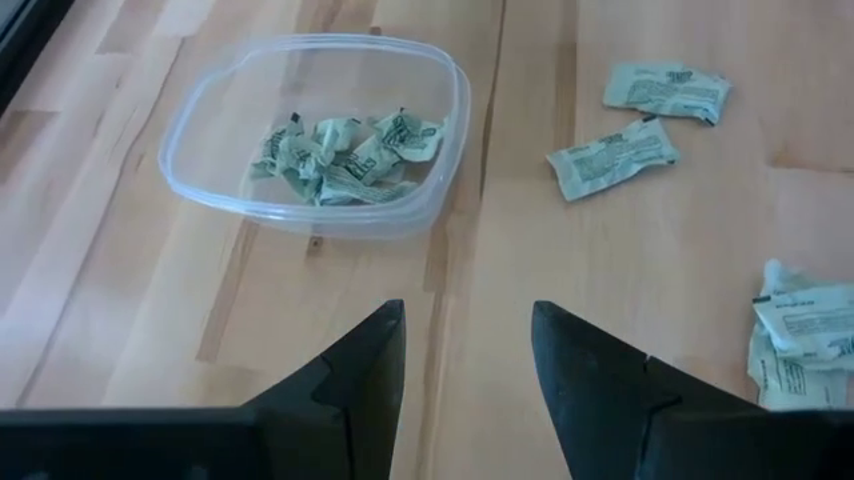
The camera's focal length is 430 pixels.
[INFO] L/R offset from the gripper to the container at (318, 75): Left by 8.1 cm.
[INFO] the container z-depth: 27.1 cm.
